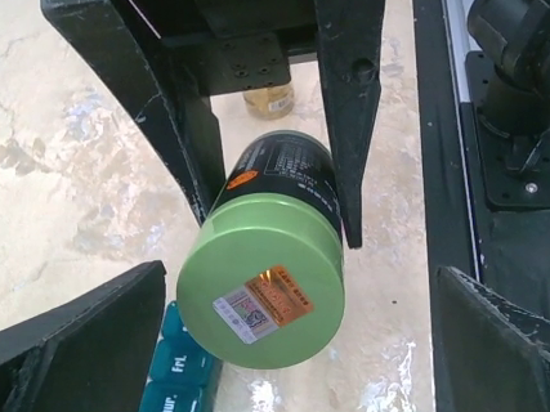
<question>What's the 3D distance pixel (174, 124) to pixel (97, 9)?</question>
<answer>Estimated: 4.7 cm.</answer>
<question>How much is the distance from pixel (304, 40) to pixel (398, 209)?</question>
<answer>My estimate is 24.3 cm.</answer>
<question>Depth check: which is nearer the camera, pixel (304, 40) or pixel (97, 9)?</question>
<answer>Pixel (97, 9) is in front.</answer>
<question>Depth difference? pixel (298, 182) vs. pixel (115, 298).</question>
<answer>5.2 cm farther.</answer>
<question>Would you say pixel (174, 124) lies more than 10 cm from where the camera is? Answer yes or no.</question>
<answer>Yes</answer>
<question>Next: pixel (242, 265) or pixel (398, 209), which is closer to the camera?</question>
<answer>Closer: pixel (242, 265)</answer>
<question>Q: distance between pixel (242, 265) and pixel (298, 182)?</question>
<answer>About 4.4 cm, straight-line.</answer>
